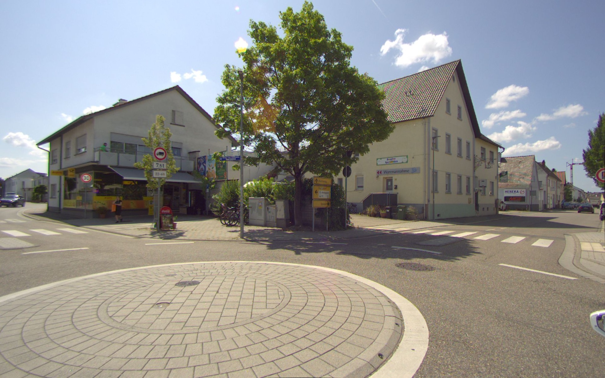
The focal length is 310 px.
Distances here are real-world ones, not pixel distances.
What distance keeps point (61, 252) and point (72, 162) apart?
830 inches

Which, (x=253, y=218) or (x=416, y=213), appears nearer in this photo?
(x=253, y=218)

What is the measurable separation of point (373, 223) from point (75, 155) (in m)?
23.1

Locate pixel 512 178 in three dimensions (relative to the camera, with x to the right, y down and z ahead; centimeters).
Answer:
(3591, -211, 5372)

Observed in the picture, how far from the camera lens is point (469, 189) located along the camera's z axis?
31.7m

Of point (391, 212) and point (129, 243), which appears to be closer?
point (129, 243)

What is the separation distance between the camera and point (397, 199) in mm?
26160

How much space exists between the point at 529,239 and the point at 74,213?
93.2 ft

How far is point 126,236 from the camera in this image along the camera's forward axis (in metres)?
11.8

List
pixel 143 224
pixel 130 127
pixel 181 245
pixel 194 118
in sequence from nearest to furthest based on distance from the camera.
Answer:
pixel 181 245
pixel 143 224
pixel 130 127
pixel 194 118

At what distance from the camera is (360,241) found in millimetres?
10762

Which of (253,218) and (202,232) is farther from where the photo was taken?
(253,218)

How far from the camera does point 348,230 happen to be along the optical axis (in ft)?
48.1

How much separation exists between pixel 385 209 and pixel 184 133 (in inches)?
708

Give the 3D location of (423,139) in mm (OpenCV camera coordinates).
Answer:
(9417, -3928, 24613)

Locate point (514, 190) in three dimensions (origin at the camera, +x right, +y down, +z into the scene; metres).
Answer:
(35.55, -0.12, 52.52)

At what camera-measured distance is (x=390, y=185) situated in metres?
26.6

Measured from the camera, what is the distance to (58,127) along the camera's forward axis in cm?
2451

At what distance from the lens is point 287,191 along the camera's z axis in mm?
16900

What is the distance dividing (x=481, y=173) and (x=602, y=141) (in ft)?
33.0

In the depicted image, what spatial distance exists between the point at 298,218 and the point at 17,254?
10.3 metres

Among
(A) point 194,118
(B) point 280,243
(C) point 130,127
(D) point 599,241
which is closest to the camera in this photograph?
(B) point 280,243

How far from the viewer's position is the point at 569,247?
1057cm
